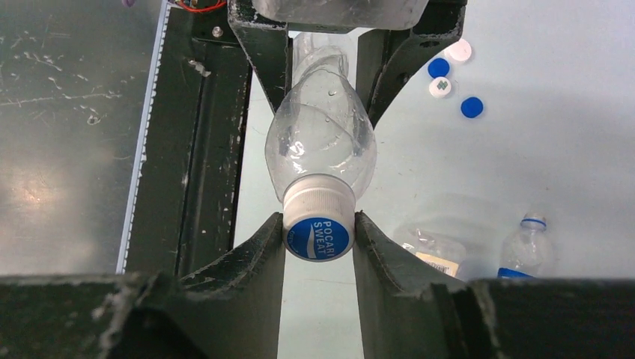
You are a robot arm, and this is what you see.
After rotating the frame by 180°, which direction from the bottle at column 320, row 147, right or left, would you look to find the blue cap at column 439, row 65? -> left
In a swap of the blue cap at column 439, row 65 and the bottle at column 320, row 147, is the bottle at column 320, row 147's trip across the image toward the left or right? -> right
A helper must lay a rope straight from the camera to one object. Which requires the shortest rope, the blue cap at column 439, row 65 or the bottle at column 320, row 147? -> the bottle
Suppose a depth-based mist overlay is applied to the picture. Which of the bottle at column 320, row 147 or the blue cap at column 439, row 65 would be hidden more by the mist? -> the blue cap
